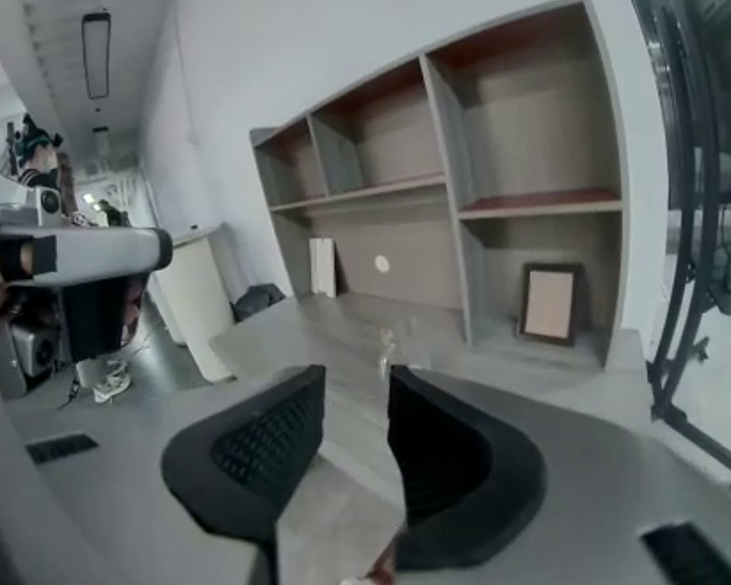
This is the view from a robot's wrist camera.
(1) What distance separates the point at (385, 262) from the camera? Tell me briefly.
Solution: Approximately 30.5 inches.
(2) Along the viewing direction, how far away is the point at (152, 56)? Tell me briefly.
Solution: Looks like 61.3 inches.
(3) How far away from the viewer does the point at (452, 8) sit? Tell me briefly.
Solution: It's about 12.5 inches away.
